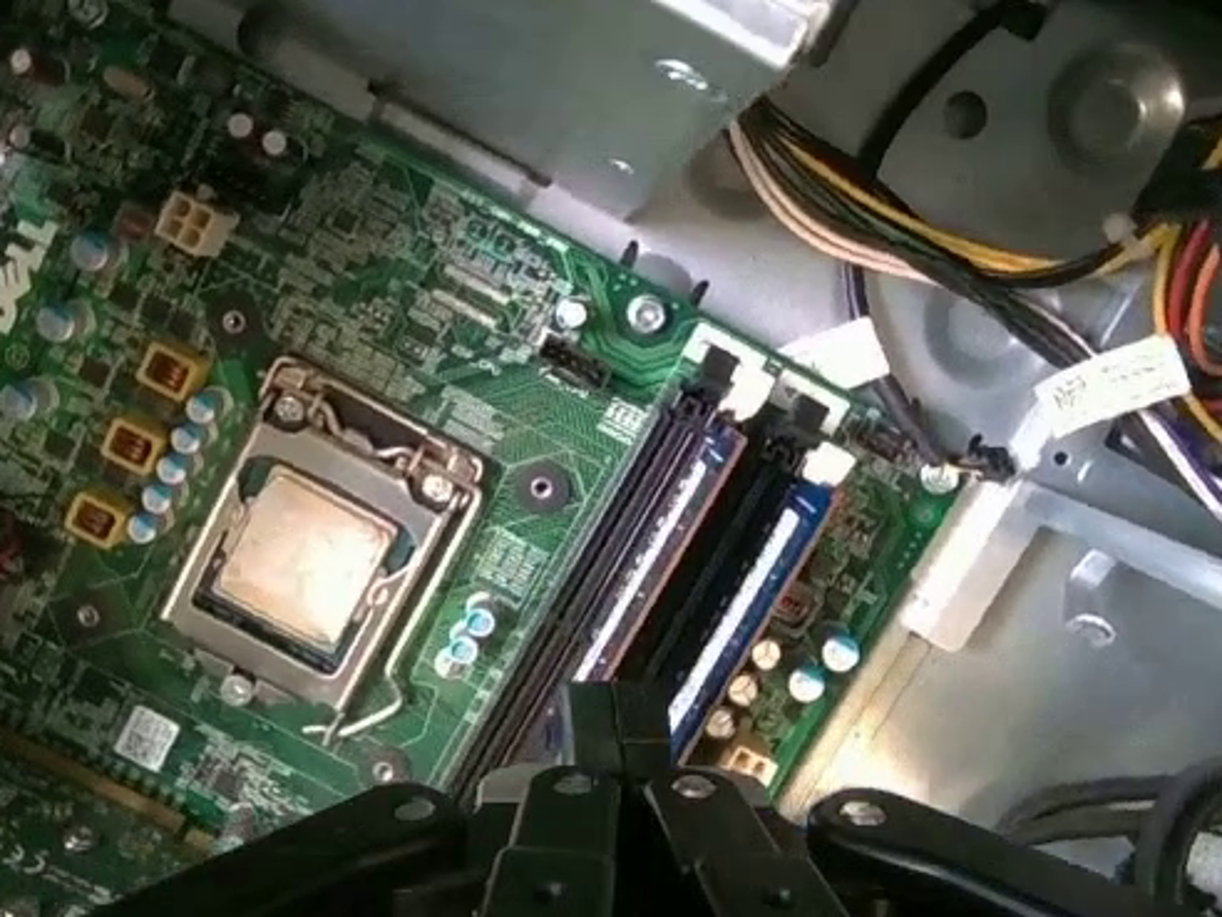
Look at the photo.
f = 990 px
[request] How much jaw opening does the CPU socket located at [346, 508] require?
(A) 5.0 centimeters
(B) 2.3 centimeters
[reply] A
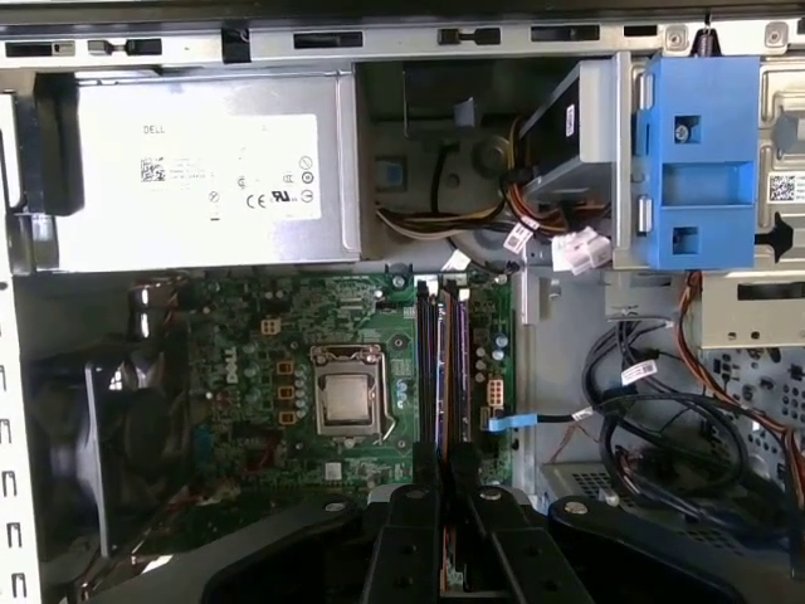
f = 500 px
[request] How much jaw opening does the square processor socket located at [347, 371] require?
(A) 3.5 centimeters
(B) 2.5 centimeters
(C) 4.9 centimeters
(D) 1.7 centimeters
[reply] C
